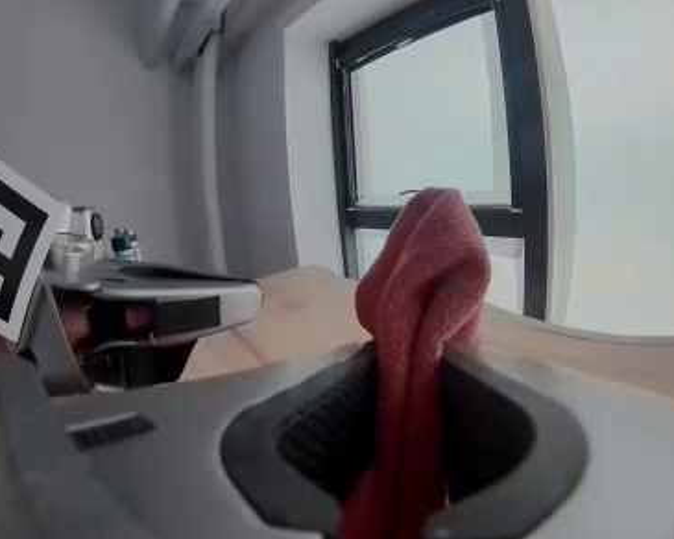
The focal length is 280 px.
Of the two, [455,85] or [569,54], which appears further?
[455,85]

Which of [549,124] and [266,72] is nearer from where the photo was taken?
[549,124]

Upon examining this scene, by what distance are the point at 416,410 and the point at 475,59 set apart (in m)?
1.110

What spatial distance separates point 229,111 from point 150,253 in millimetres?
1034

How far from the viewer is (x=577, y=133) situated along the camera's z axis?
1.852 ft

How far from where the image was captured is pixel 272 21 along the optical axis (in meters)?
1.061

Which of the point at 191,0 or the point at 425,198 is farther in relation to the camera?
the point at 191,0

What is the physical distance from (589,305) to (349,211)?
110.3 cm

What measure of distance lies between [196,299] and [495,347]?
1.600ft

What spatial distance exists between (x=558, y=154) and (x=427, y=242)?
873 mm

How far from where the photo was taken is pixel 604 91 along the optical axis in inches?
17.74

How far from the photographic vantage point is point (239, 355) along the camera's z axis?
22.92 inches

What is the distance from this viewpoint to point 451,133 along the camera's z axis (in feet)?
2.994

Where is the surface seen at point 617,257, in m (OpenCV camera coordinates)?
(0.825, 0.014, 0.578)

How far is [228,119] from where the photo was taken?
155.3 cm

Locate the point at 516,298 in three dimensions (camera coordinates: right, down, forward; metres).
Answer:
(0.625, 0.129, 0.873)

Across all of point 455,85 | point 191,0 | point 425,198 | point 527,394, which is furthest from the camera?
point 191,0

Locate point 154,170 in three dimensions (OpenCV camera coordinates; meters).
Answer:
(-1.215, -0.571, 1.649)

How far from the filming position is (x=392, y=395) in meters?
0.097

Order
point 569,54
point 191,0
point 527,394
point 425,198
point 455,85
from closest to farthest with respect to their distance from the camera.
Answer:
point 527,394, point 425,198, point 569,54, point 455,85, point 191,0

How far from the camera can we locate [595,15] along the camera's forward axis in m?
0.366

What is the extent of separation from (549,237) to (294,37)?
137.3cm

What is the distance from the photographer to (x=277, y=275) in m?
1.085
